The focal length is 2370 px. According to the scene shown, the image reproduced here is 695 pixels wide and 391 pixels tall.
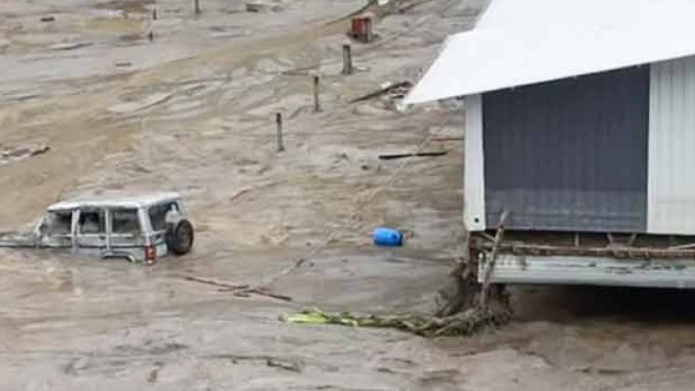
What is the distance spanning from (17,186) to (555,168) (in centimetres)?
1245

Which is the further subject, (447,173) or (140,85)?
(140,85)

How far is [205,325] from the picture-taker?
31397mm

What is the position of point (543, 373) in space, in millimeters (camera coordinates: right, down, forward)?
(2400, 2174, 29084)

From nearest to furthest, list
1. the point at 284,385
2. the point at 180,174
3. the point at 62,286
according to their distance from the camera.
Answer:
the point at 284,385, the point at 62,286, the point at 180,174

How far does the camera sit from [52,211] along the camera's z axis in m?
35.9

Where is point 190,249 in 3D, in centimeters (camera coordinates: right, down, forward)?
(-235, 81, 3563)

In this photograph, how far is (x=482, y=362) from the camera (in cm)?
2950

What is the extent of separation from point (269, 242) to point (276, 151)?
573 centimetres

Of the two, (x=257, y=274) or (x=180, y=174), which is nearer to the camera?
(x=257, y=274)

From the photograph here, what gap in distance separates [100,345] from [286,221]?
279 inches

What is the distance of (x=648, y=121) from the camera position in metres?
30.5

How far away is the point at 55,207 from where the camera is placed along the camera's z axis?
3583 centimetres

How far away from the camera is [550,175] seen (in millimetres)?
30920

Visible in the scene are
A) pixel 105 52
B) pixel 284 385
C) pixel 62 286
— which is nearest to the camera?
pixel 284 385

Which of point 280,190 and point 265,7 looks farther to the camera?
point 265,7

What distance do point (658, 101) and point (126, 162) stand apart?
13.5 metres

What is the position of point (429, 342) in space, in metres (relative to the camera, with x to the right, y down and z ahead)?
(1.04, 1.88, 30.42)

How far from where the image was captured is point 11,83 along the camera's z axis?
158 ft

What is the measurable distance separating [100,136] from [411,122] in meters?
5.68

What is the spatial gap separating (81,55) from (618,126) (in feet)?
73.0

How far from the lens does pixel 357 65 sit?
158ft

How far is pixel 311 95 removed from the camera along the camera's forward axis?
45.8m
